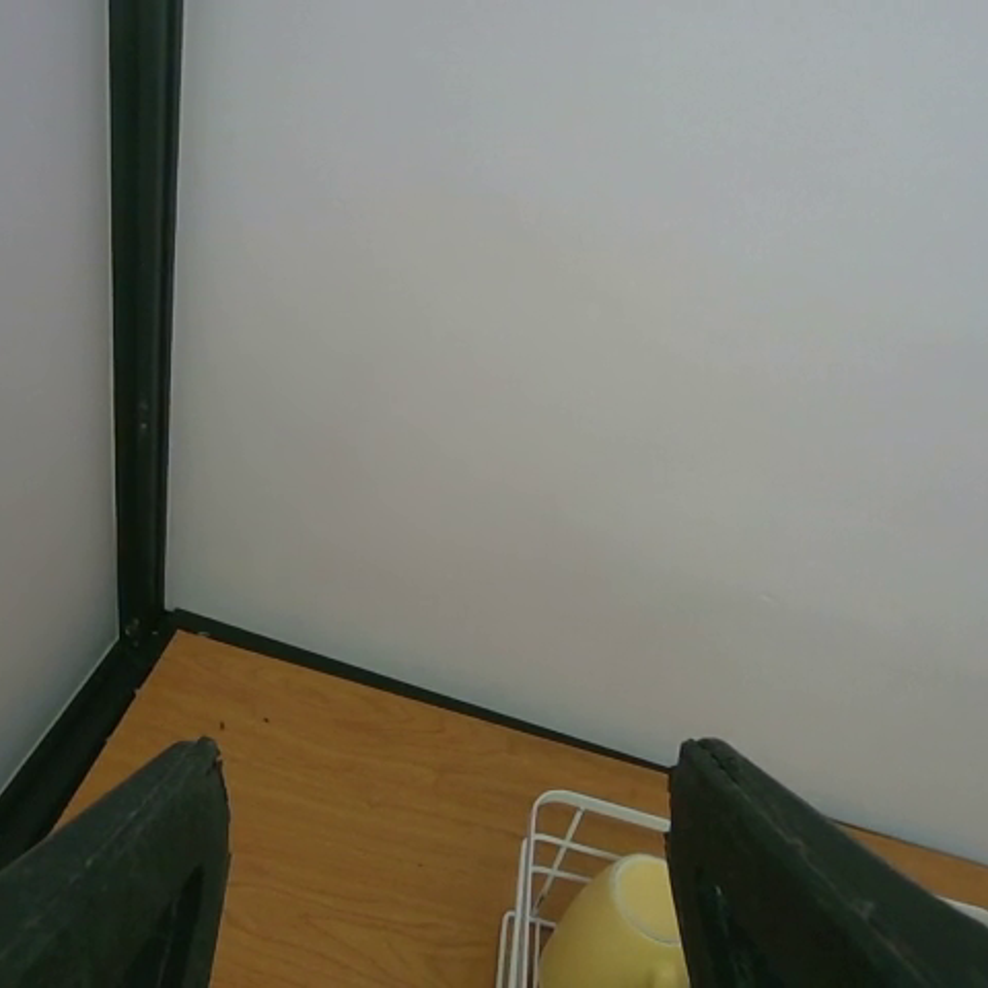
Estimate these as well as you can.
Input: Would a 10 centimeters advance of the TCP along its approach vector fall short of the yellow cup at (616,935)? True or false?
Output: true
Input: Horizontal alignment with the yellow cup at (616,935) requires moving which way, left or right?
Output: To bring the tool in line with the yellow cup at (616,935), nudge it right.
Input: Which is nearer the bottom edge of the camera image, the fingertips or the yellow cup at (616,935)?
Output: The yellow cup at (616,935) is closer to the bottom edge than the fingertips.
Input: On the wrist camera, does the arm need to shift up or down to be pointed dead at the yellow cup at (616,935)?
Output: In this camera frame, the fingers aim at the yellow cup at (616,935) once they move down.
